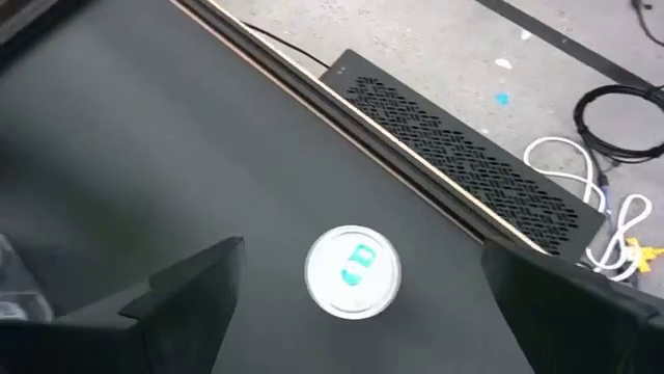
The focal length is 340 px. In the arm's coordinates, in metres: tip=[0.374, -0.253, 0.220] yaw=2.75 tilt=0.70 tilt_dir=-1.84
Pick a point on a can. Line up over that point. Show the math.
Can: at (351, 264)
Spot straight below the gripper: (366, 272)
Gap right in the image ≈ -0.008 m
Gap up in the image ≈ 0.004 m
Image right, in the arm's axes = (cos(yaw), sin(yaw)) = (cos(2.75), sin(2.75)) = (-0.924, 0.382)
Image up, in the arm's axes = (-sin(yaw), cos(yaw)) = (-0.382, -0.924)
Move = gap right × image right + gap up × image up = -0.008 × (-0.924, 0.382) + 0.004 × (-0.382, -0.924) = (0.006, -0.007) m
Goal = tip + move = (0.374, -0.253) + (0.006, -0.007) = (0.380, -0.260) m
Length of the move = √(0.006² + (-0.007)²) = 0.009 m
Lined up before moving (within 0.02 m)? 0.009 < 0.02, so yes
